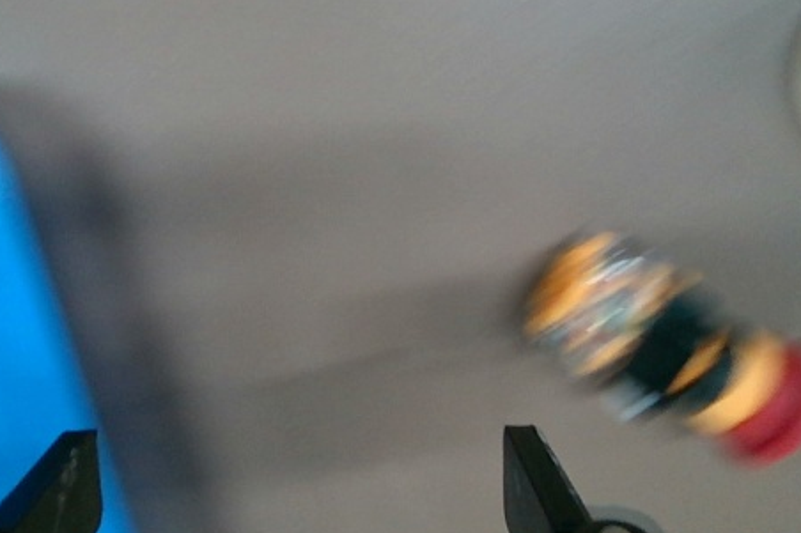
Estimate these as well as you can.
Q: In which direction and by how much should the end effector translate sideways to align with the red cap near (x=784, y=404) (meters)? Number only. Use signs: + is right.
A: +0.133
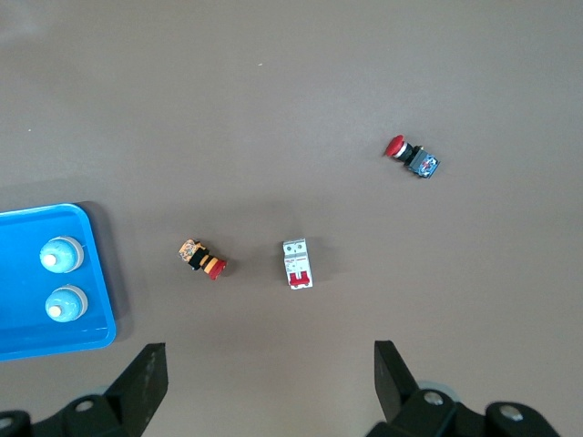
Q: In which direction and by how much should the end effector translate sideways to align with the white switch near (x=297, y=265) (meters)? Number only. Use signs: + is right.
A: +0.021
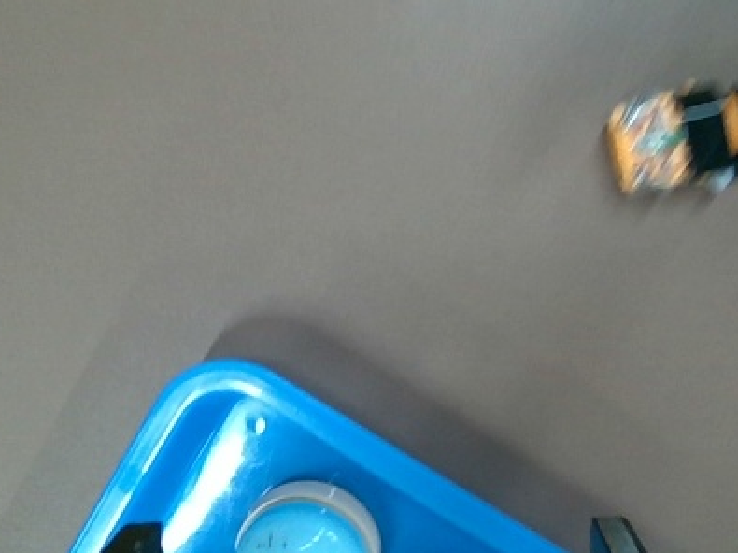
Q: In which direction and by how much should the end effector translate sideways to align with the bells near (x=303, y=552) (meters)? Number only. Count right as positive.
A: -0.036
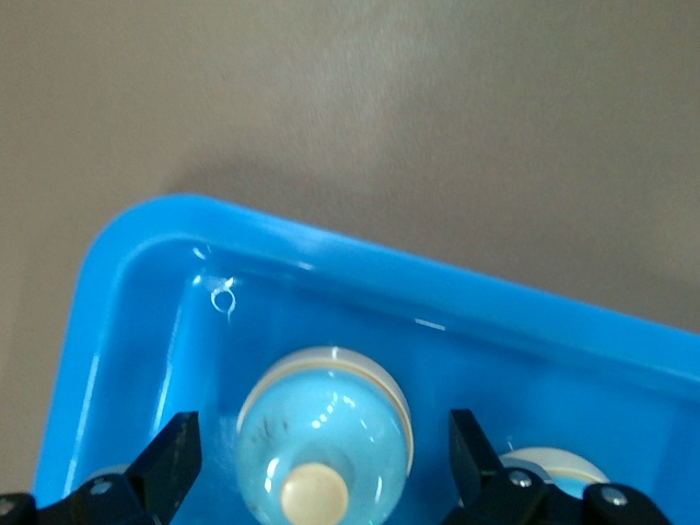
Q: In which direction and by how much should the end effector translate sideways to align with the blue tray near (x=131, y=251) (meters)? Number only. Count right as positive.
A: -0.058
